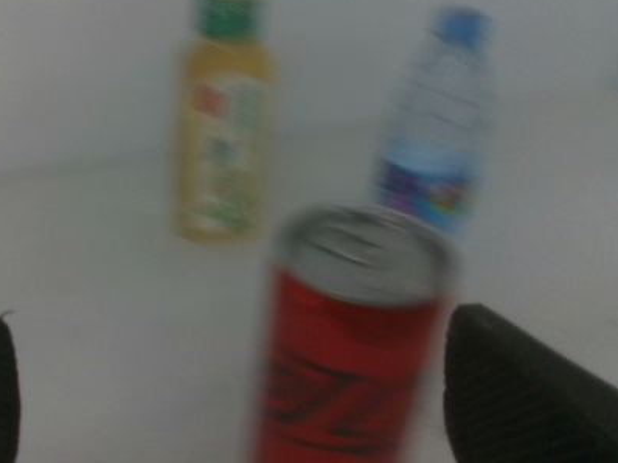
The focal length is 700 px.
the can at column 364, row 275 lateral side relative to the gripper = Right.
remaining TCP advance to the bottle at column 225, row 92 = 33.5cm.
